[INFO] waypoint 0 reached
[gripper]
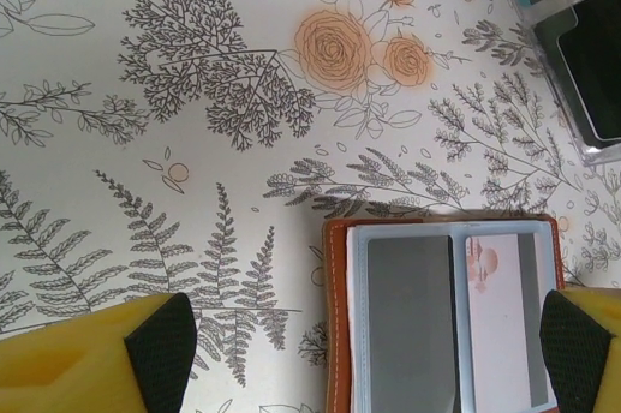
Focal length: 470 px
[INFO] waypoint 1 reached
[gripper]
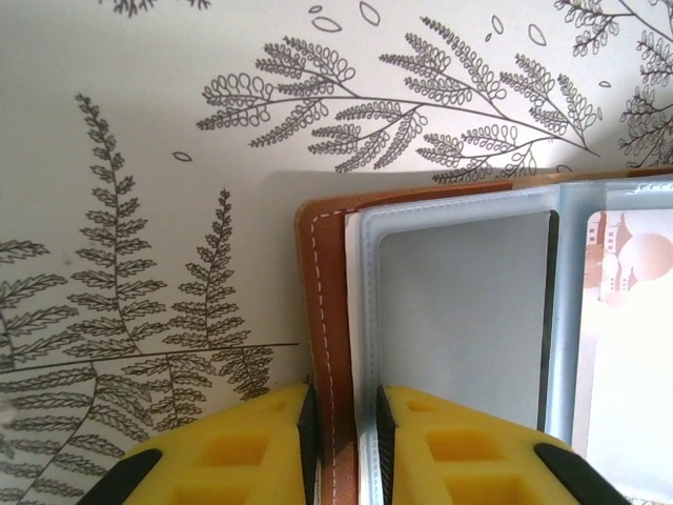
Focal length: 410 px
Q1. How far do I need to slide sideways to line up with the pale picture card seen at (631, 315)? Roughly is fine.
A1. 8 cm to the right.

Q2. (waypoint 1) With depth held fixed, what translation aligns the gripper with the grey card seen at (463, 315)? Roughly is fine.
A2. 3 cm to the right; 1 cm up.

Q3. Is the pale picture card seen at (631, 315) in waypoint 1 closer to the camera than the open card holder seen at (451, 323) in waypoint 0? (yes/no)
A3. Yes.

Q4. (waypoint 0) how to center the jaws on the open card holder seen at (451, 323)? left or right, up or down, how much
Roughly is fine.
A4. 4 cm to the right; 10 cm down.

